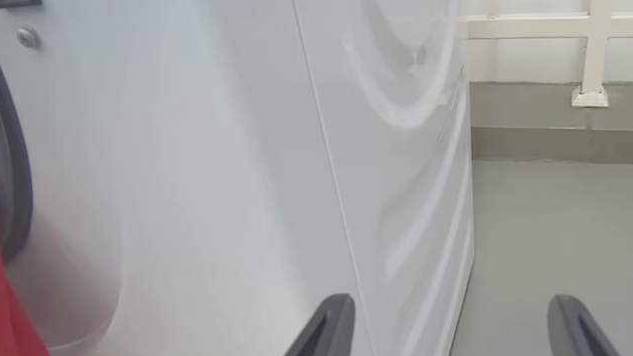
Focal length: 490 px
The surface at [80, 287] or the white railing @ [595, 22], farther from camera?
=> white railing @ [595, 22]
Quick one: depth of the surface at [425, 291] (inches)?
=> 16.5
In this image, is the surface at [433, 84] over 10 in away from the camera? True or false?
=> True.
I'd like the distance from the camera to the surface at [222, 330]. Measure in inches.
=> 10.1
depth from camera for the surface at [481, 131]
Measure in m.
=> 0.908
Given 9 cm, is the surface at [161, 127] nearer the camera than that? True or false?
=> False.
